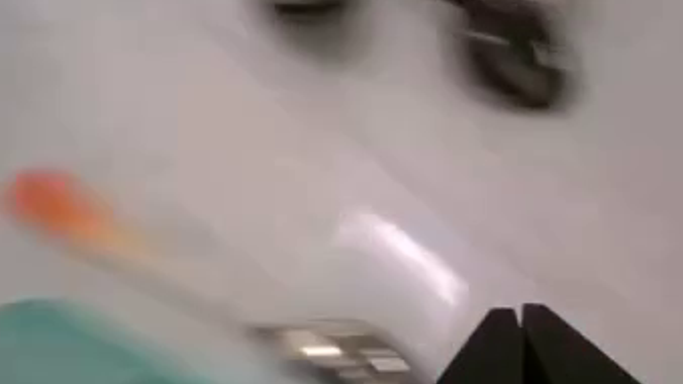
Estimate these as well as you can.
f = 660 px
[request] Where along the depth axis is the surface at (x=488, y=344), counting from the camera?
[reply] It's 3.4in away.
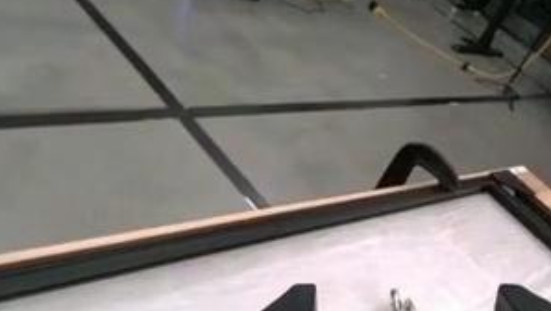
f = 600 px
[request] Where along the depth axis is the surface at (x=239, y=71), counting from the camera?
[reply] It's 115.6in away.
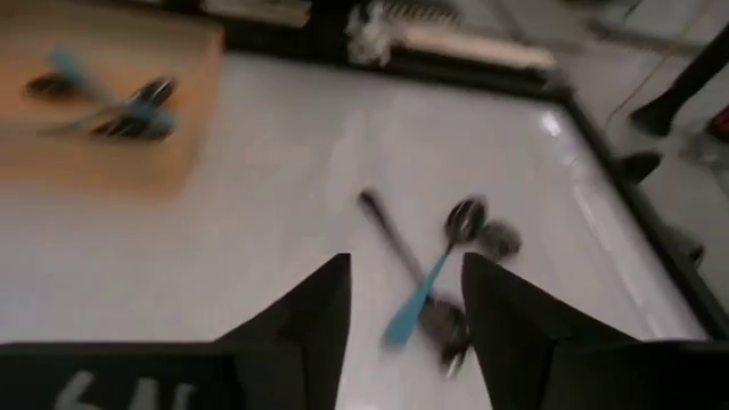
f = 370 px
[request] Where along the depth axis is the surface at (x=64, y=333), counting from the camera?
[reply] It's 9.3in away.
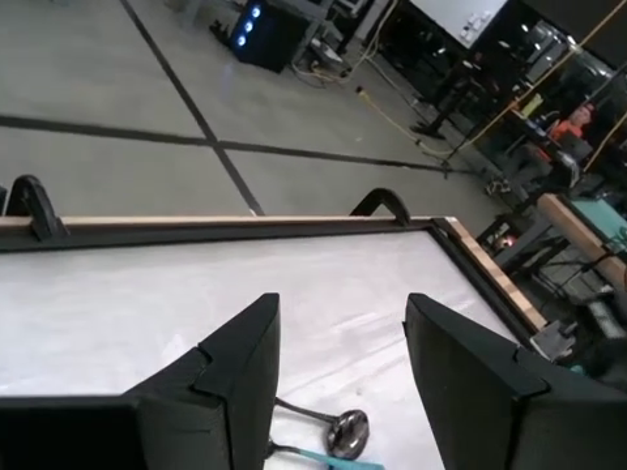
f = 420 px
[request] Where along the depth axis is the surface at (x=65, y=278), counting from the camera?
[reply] It's 14.5in away.
